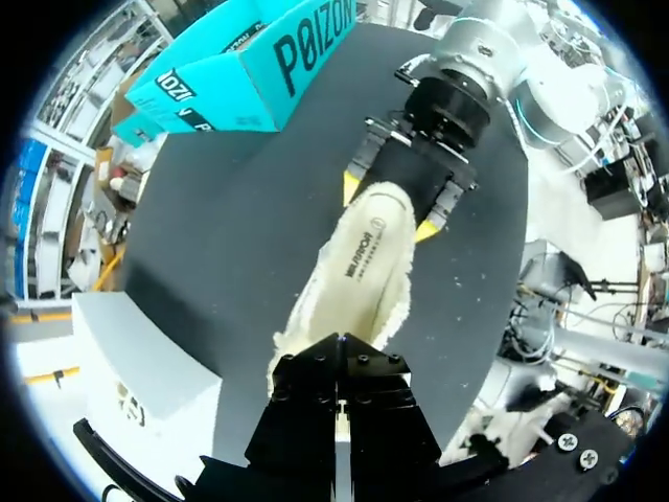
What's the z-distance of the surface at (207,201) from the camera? 10.7 inches
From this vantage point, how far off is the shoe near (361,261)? 8.8 inches
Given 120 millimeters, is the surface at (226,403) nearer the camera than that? No
